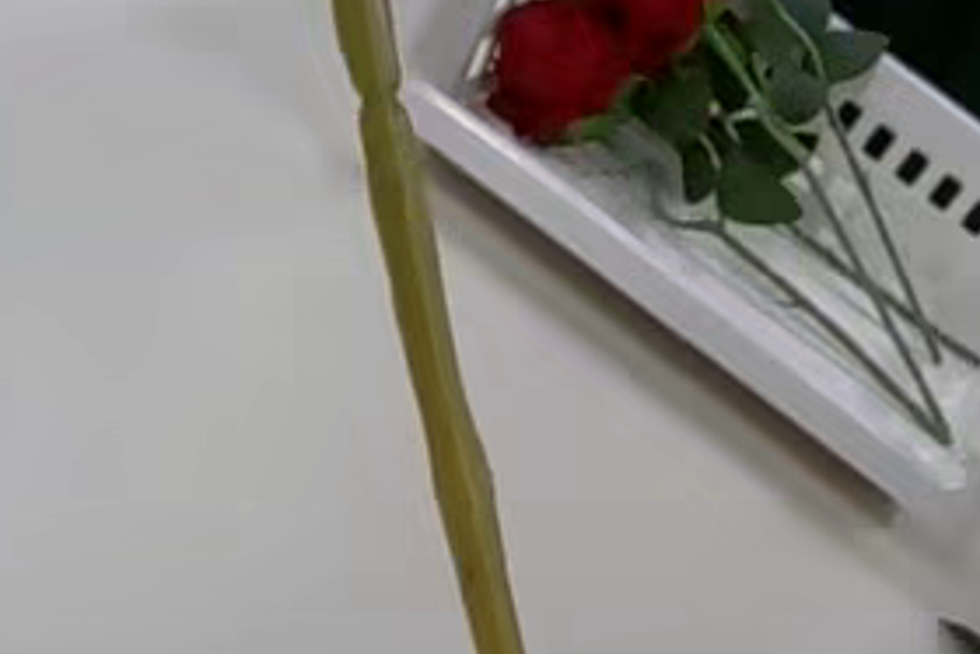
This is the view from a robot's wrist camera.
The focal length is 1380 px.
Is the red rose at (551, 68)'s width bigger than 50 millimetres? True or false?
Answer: True.
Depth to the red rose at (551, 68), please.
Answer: About 0.692 metres.
